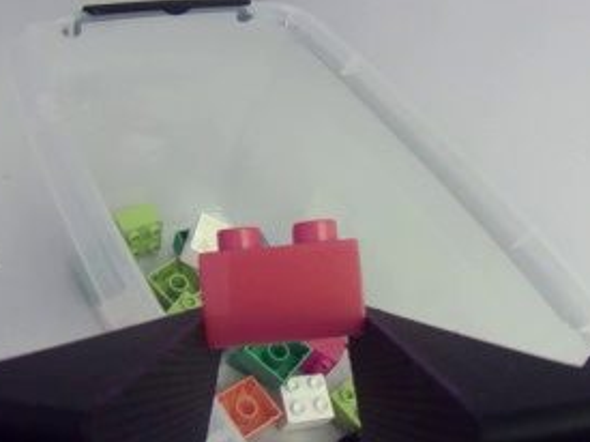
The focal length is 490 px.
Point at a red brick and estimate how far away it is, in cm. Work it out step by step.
Pixel: (282, 282)
Endpoints: (200, 291), (360, 279)
Size in pixels = √((360 - 200)² + (291 - 279)²) = 160 px
Real size ≈ 3.0 cm
Distance from the camera = focal length · real size / size in pixels = 490 · 3.0 / 160 = 9.2 cm
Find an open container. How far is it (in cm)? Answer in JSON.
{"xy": [419, 127], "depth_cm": 25.8}
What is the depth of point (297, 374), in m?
0.296
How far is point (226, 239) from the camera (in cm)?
9.8
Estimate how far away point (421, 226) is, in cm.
26.1
